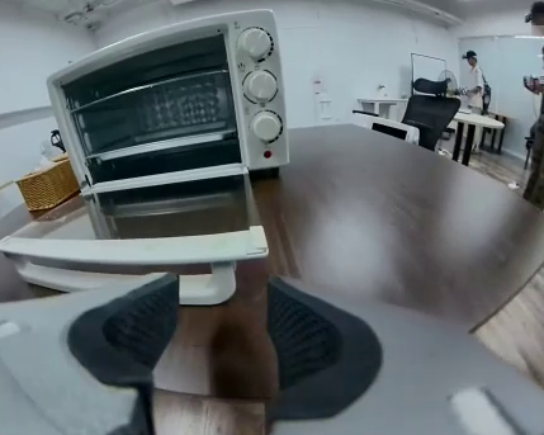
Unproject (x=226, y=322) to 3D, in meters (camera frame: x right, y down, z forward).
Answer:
(-0.030, 0.078, 0.134)

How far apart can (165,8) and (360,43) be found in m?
3.83

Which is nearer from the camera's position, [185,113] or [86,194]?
[86,194]

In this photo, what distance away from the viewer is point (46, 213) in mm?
244

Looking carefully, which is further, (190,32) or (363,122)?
(363,122)

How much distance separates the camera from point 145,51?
17.7 centimetres

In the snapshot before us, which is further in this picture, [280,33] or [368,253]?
[280,33]

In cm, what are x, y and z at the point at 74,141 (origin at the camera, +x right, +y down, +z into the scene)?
(-36.3, -13.0, 21.7)

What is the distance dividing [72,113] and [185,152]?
246 mm

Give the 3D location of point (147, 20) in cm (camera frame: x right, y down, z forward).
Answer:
(-206.0, -354.5, 185.1)

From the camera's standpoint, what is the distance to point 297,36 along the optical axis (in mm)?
2613

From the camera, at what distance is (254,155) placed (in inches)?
11.81

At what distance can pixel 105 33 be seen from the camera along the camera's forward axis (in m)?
1.70

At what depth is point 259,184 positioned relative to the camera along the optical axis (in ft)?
1.06

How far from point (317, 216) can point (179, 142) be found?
24.9 cm

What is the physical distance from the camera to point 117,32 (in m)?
1.77

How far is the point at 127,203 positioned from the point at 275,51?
34.8 cm

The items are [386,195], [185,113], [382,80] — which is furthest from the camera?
[382,80]

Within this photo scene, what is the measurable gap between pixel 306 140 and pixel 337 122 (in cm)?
372.7

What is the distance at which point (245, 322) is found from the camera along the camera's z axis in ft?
0.44

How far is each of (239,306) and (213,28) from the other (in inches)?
13.32

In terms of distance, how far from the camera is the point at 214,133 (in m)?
0.29

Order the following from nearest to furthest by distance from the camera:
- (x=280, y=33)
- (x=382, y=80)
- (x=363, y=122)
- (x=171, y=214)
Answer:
(x=171, y=214) < (x=363, y=122) < (x=280, y=33) < (x=382, y=80)
